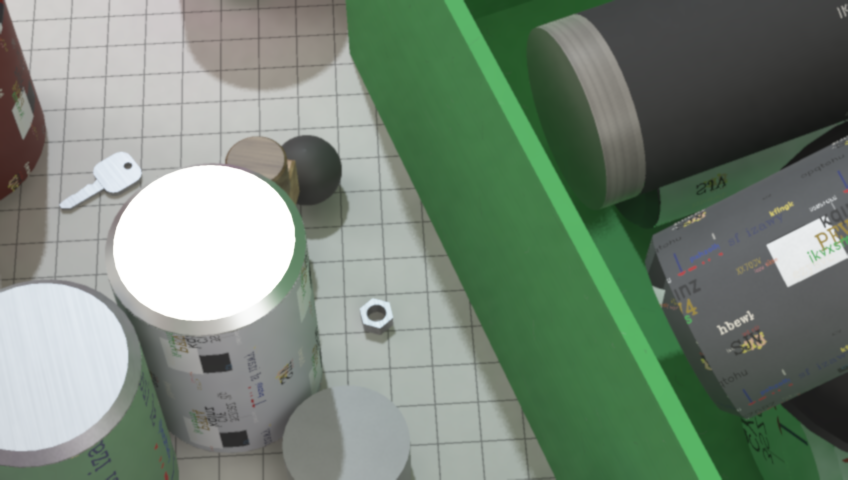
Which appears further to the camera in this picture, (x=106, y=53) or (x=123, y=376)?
(x=106, y=53)

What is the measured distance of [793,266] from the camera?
53.5cm

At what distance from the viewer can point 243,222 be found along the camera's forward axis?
2.063 feet

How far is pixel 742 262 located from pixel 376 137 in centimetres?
27.6

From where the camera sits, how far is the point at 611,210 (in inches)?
29.79

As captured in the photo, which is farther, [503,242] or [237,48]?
[237,48]

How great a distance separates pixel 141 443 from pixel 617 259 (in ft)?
0.765

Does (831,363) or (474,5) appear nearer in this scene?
(831,363)

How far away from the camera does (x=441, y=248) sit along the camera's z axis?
2.463 feet

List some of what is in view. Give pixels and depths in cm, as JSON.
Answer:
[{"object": "can", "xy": [219, 302], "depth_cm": 61.1}, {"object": "ball", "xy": [314, 168], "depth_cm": 73.9}]

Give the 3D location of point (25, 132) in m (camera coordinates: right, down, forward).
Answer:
(-0.174, -0.047, 0.748)

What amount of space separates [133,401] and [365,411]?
0.369 ft

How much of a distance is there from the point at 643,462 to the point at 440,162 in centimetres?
18.5

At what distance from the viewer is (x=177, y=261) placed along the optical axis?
621 millimetres

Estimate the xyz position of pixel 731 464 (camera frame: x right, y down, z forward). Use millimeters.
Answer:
(125, 91, 693)

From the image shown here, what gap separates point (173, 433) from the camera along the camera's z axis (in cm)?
69.9

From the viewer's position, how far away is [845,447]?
1.889ft

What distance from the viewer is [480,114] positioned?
611 millimetres
